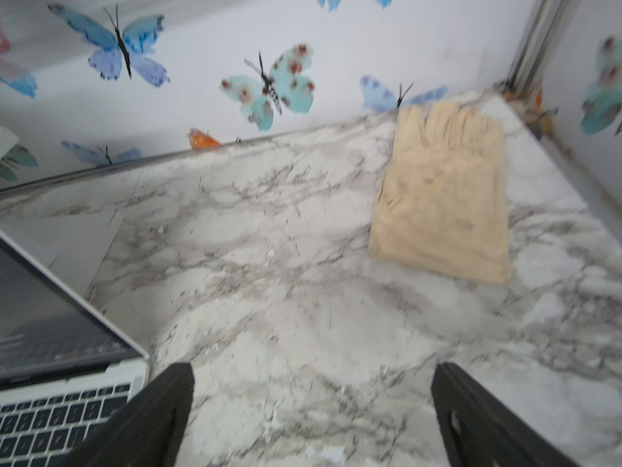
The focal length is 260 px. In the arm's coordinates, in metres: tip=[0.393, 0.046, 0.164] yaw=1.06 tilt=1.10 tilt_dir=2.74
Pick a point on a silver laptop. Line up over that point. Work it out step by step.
Silver laptop: pixel (35, 367)
Where the gripper would land: (350, 413)
Offset right in the picture ~ -0.321 m
Offset up in the picture ~ 0.035 m
Picture right, in the arm's axes = (cos(yaw), sin(yaw)) = (cos(1.06), sin(1.06)) = (0.489, 0.872)
Picture up, in the arm's axes = (-sin(yaw), cos(yaw)) = (-0.872, 0.489)
Move = offset right * picture right + offset up * picture up = -0.321 * (0.489, 0.872) + 0.035 * (-0.872, 0.489) = (-0.187, -0.263) m
Goal = tip + move = (0.393, 0.046) + (-0.187, -0.263) = (0.206, -0.217) m
Length of the move = sqrt((-0.187)**2 + (-0.263)**2) = 0.323 m
Lined up before moving (within 0.02 m)? 0.323 >= 0.02, so no
